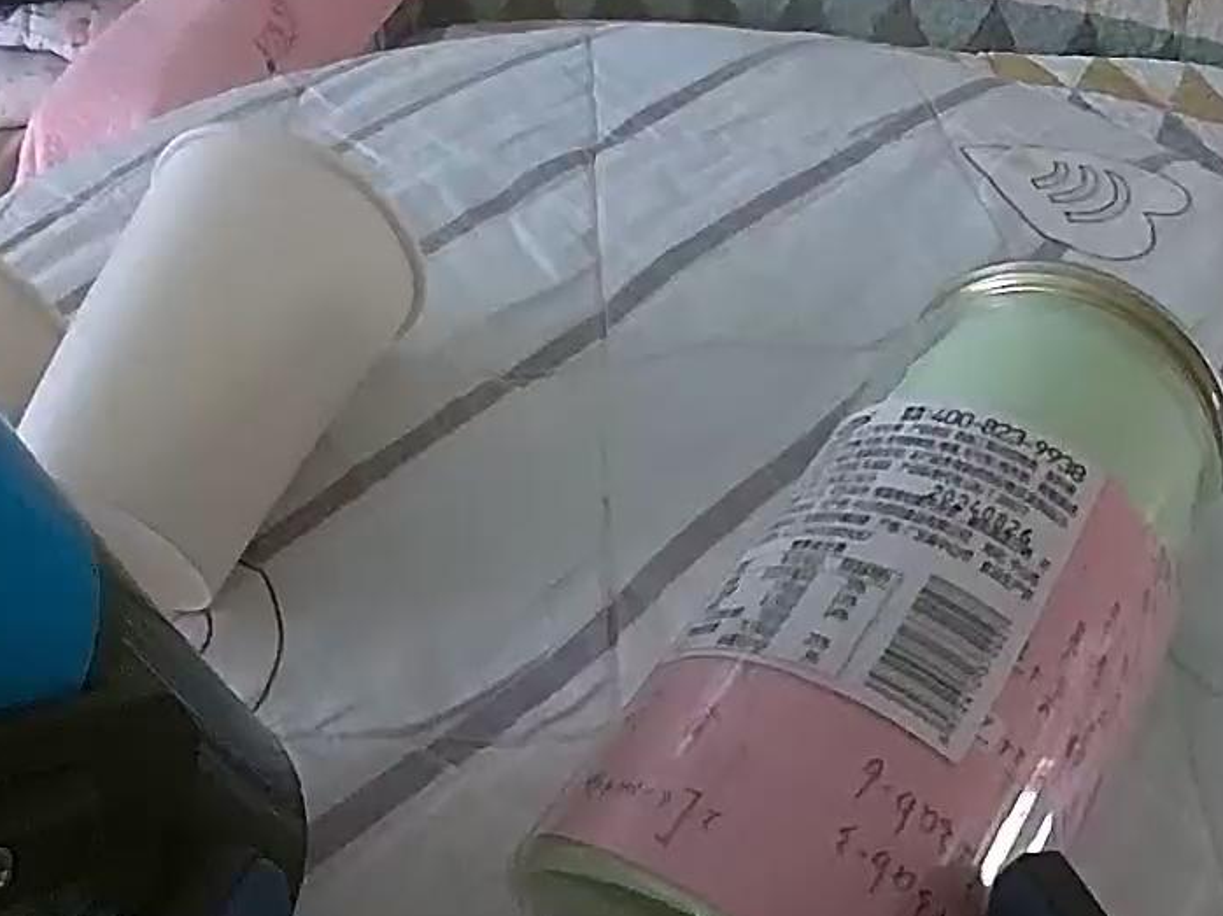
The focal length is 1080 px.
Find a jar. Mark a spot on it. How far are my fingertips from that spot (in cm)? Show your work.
Where the fingertips would meet: pixel (641, 886), depth ~ 12.9 cm
Jar: pixel (878, 682), depth ~ 12.5 cm
Ahead = object depth - fingertip depth = 12.5 - 12.9 = -0.4 cm
Right of the fingertips ~ 2.8 cm
Down from the fingertips ~ -2.5 cm
Total distance = sqrt(ahead**2 + right**2 + down**2) = sqrt((-0.4)**2 + 2.8**2 + (-2.5)**2) = 3.8 cm
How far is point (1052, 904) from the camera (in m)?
0.099
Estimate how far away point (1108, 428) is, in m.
0.150
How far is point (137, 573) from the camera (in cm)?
20.4
